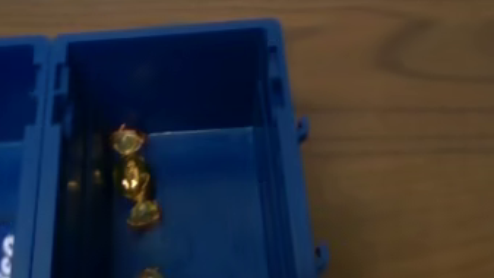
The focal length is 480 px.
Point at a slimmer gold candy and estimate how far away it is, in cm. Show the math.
Location: (132, 171)
Edge pixels: (124, 126), (144, 228)
Apparent span = sqrt((144 - 124)**2 + (228 - 126)**2) = 104 px
Actual span ~ 5.8 cm
Distance = focal length * actual span / apparent span = 480 * 5.8 / 104 = 26.8 cm
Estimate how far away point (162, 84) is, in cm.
23.5
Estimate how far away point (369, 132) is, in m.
0.28
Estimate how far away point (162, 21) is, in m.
0.31
